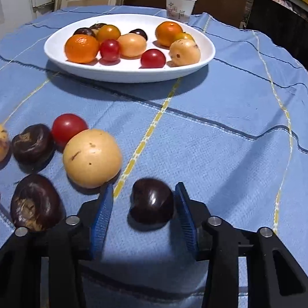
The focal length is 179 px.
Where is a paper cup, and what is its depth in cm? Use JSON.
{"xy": [178, 8], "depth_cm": 31.7}
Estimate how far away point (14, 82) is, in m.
0.203
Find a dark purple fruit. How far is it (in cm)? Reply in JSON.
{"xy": [151, 200], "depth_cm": 9.9}
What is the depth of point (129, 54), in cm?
21.9
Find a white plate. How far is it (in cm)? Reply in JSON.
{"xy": [129, 73], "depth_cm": 16.0}
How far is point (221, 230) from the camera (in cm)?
6.8
